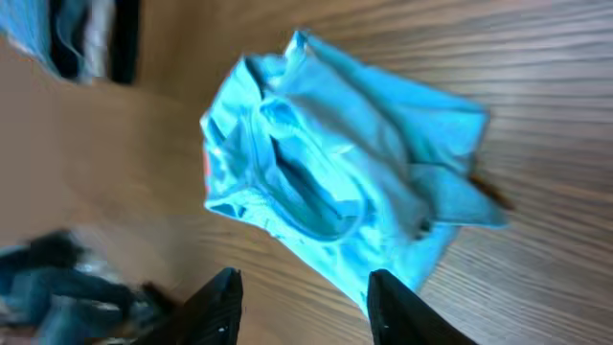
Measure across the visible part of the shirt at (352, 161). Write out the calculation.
True span ≈ 24.2 cm
Endpoints: (226, 77), (456, 232)
Apparent span = sqrt((456 - 226)^2 + (232 - 77)^2) = 277 px
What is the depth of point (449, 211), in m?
0.23
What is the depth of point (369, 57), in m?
0.27
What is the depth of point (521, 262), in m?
0.23
